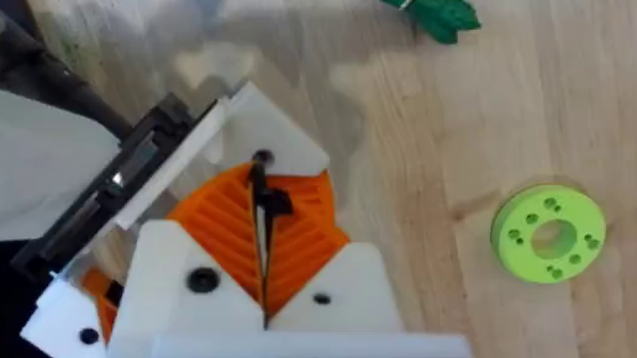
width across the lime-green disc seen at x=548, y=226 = 9 cm
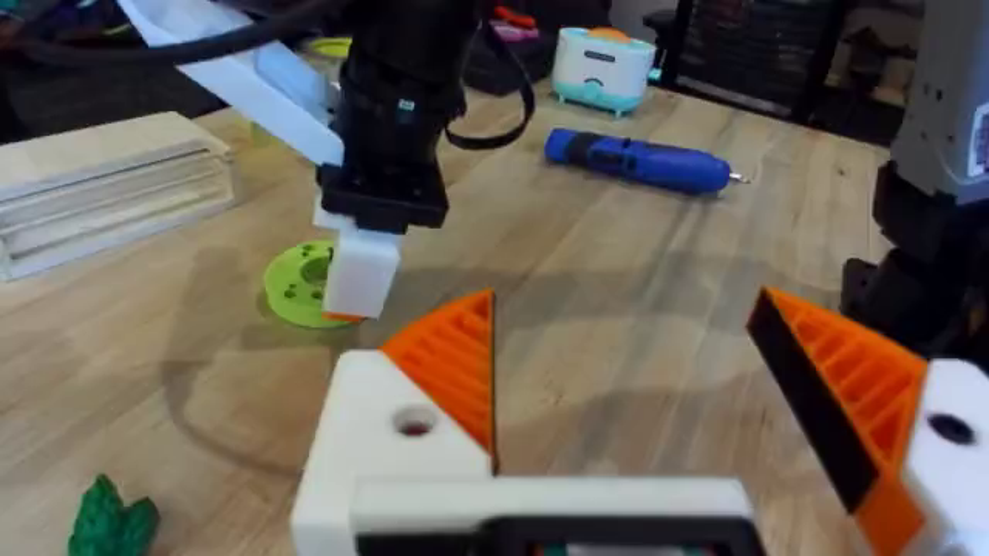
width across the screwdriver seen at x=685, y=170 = 4 cm
